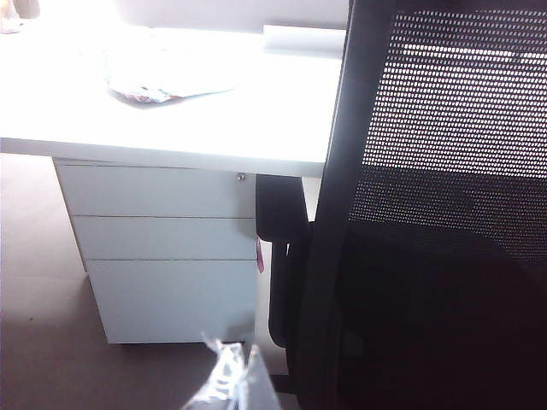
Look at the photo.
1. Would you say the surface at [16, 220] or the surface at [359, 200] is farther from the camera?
the surface at [16, 220]
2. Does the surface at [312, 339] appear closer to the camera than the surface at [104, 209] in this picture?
yes
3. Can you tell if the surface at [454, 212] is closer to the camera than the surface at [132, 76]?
yes
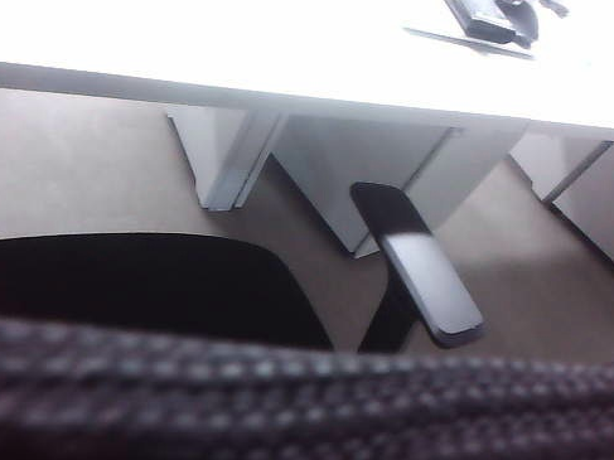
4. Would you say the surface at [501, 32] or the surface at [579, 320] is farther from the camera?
the surface at [579, 320]
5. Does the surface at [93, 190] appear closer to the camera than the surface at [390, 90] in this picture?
no
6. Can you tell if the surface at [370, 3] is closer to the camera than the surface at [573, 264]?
yes
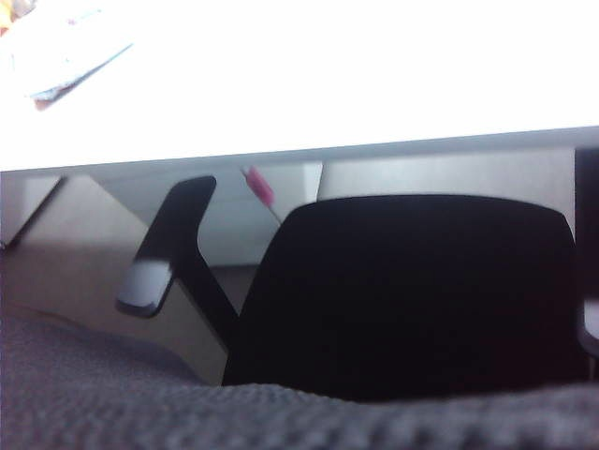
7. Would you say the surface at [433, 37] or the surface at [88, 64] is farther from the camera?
the surface at [88, 64]
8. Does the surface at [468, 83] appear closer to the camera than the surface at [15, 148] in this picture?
yes
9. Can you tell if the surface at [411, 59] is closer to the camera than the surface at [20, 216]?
yes
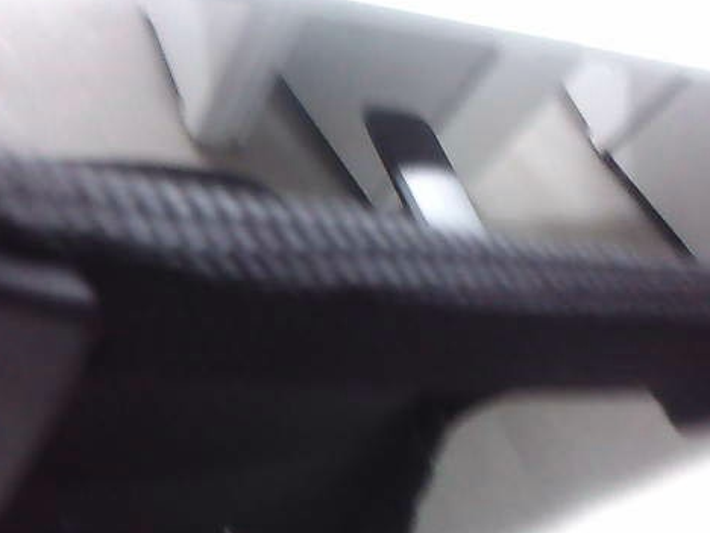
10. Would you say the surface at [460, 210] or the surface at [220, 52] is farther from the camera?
the surface at [220, 52]
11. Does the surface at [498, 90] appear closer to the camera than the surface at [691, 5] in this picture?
no
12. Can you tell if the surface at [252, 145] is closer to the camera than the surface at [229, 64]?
no
